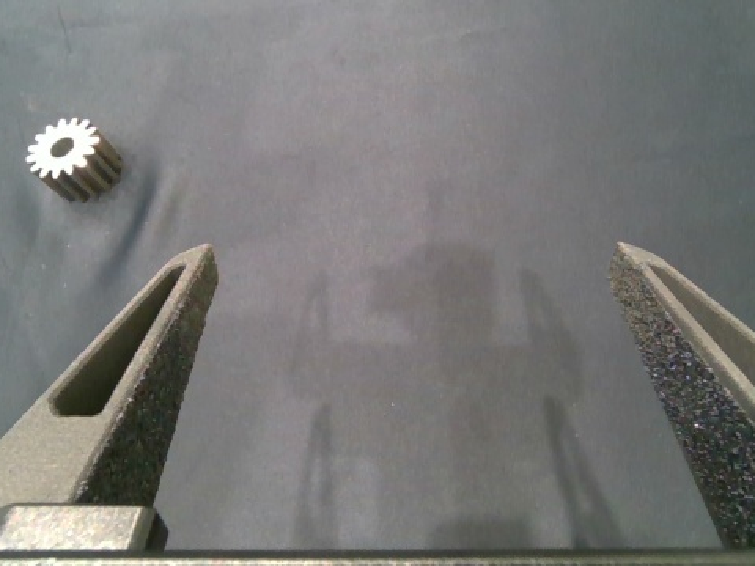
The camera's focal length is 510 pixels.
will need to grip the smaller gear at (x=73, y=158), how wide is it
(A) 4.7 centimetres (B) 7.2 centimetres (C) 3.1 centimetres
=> (A) 4.7 centimetres
